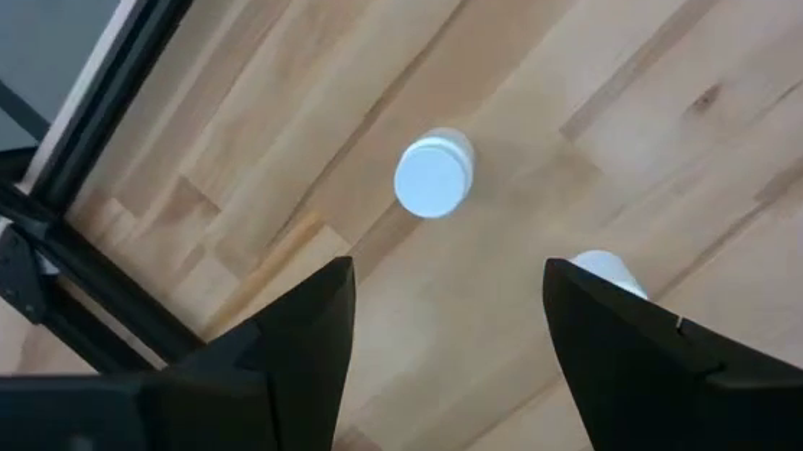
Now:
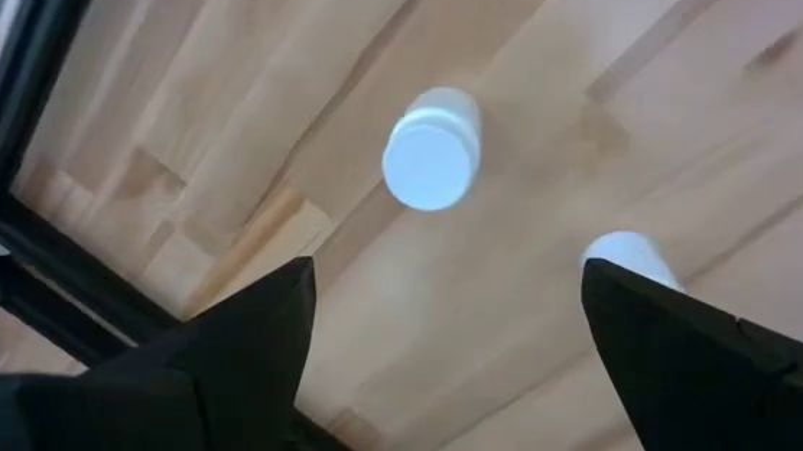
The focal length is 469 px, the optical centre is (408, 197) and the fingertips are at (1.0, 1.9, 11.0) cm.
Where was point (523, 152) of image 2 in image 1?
[509, 182]
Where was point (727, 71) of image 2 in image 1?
[669, 116]
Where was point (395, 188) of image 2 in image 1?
[405, 202]
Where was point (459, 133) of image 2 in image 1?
[458, 158]
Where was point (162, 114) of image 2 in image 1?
[206, 150]
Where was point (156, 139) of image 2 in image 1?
[199, 171]
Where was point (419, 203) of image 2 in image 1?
[426, 212]
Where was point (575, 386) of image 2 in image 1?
[561, 402]
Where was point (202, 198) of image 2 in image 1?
[233, 224]
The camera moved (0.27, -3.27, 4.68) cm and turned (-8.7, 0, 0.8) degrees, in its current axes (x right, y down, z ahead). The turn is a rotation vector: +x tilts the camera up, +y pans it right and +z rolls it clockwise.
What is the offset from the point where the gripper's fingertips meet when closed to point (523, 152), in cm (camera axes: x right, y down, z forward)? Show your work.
Match in image 1: (509, 182)
Lens distortion: small
Without the rotation = (509, 182) rotated by (8.7, 0, -0.8) degrees = (510, 108)
Disparity in y = 108 - 152 = -44 px
Pixels from centre = 108 - 197 = -89 px
Depth = (focal length × move down - pixels from centre × move ahead) / disparity = (469 × (-3.27) - (-89) × 4.68) / (-44) = (-1533.63 - (-416.52)) / (-44) = -1117.11 / (-44) = 25.4 cm
Right of the camera = (x - centre x) × depth / focal length = (523 - 408) × 25.4 / 469 = 6.2 cm
Down from the camera = (y - centre y) × depth / focal length = (152 - 197) × 25.4 / 469 = -2.4 cm
From the fingertips = (right, down, depth) - fingertips = (6.2, -2.4, 25.4) - (1.0, 1.9, 11.0) = (5.2, -4.3, 14.4) cm
Is that point where the fingertips would close? no
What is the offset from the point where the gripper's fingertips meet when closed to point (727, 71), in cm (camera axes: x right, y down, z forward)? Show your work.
Match in image 1: (669, 116)
Lens distortion: small
Without the rotation = (669, 116) rotated by (8.7, 0, -0.8) degrees = (678, 36)
Disparity in x = 678 - 727 = -49 px
Pixels from centre = 678 - 408 = 270 px
Depth = (focal length × move right - pixels from centre × move ahead) / disparity = (469 × 0.27 - 270 × 4.68) / (-49) = (126.63 - 1263.6) / (-49) = -1136.97 / (-49) = 23.2 cm
Right of the camera ≈ 16.0 cm
Down from the camera ≈ -6.3 cm
From the fingertips = (right, down, depth) - fingertips = (16.0, -6.3, 23.2) - (1.0, 1.9, 11.0) = (15.0, -8.2, 12.2) cm
Is that point where the fingertips would close? no
